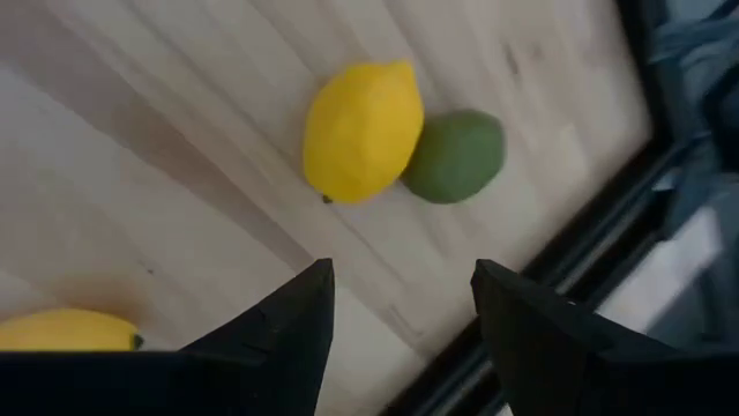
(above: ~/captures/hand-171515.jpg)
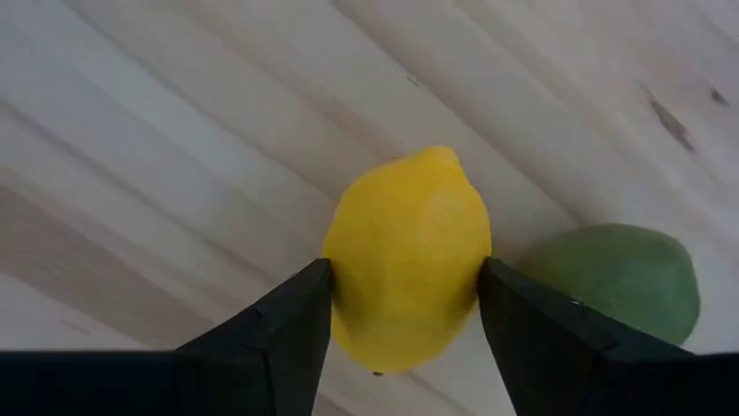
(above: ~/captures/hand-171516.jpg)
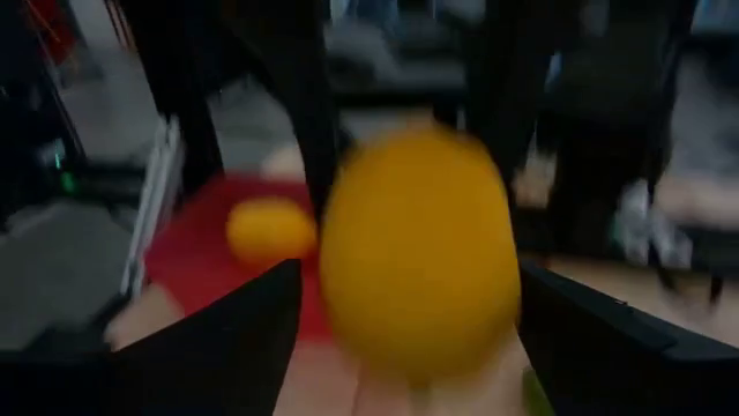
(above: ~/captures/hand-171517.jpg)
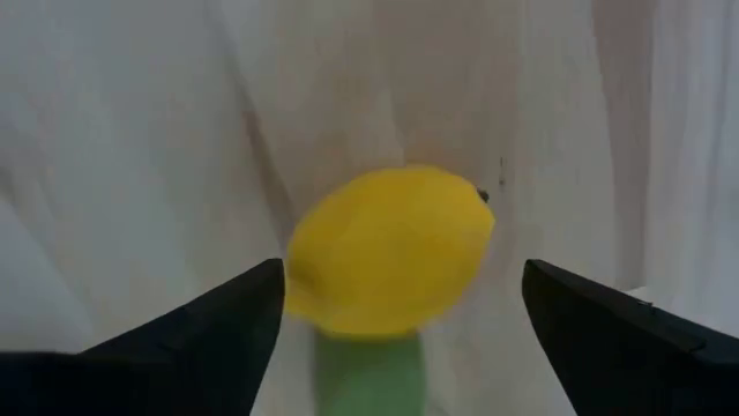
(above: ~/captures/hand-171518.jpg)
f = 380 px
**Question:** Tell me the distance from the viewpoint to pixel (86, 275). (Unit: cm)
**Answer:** 14.1 centimeters

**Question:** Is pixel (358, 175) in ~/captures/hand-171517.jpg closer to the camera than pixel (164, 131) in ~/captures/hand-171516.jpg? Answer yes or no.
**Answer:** Yes

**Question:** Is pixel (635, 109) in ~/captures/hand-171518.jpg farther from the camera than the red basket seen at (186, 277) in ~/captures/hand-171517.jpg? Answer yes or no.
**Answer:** No

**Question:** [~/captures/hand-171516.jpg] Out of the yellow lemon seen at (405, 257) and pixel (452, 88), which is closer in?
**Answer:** The yellow lemon seen at (405, 257)

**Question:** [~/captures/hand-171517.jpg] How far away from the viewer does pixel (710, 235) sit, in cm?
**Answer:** 32.0 centimeters

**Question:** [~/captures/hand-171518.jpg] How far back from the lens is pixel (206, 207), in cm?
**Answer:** 13.5 centimeters

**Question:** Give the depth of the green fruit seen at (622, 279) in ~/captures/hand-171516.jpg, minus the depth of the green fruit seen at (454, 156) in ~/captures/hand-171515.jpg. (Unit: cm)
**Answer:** -7.2 centimeters

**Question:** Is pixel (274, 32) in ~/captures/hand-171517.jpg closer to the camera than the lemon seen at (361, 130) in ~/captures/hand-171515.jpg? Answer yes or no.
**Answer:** Yes

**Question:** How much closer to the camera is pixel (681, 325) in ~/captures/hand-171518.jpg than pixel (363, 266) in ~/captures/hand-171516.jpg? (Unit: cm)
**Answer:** 3.1 centimeters

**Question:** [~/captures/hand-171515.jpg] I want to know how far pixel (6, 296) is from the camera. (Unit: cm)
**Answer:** 15.9 centimeters

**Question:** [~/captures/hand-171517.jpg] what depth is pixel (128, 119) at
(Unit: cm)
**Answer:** 248.4 centimeters

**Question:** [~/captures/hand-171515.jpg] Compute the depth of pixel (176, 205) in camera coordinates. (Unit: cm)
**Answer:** 17.3 centimeters

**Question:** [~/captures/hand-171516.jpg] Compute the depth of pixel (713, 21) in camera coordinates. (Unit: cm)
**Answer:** 12.5 centimeters

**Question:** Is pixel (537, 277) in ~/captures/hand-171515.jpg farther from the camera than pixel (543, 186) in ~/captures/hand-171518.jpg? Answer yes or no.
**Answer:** Yes

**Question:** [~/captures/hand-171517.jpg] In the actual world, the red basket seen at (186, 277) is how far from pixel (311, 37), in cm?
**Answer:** 20.7 centimeters

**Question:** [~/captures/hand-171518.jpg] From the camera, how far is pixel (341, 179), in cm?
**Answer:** 13.4 centimeters

